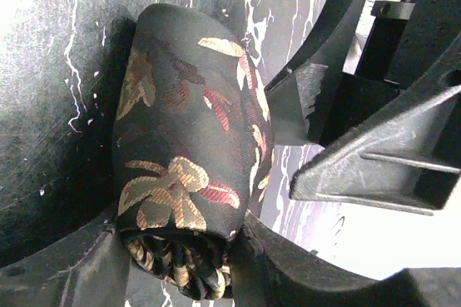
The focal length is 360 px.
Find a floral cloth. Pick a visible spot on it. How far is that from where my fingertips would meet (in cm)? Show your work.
Where the fingertips would meet: at (178, 207), depth: about 14.9 cm
Floral cloth: at (191, 136), depth: about 10.8 cm
Forward = object depth - fingertip depth = 10.8 - 14.9 = -4.1 cm
Right of the fingertips: about 0.5 cm
Down from the fingertips: about -2.6 cm
Distance = sqrt(forward^2 + right^2 + down^2) = sqrt((-4.1)^2 + 0.5^2 + (-2.6)^2) = 4.9 cm
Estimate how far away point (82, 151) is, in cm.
12.9
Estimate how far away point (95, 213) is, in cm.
14.1
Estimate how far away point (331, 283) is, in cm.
6.4
